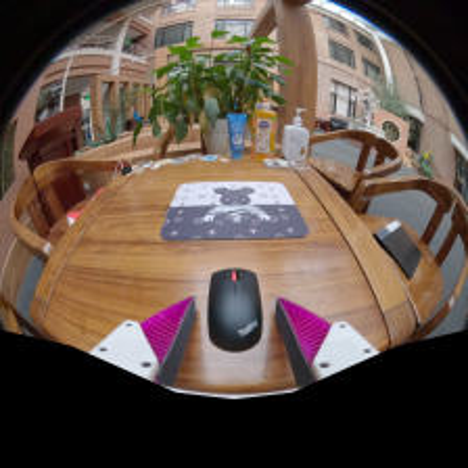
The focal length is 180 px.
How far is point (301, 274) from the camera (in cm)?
23.3
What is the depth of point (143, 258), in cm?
25.2
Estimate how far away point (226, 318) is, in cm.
16.2
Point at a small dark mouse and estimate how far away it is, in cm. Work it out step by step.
Pixel: (235, 303)
Endpoints: (209, 309), (260, 309)
Span in the image = 260 - 209 = 51 px
Physical span: about 5.0 cm
Depth = focal length * physical span / span in the image = 180 * 5.0 / 51 = 17.6 cm
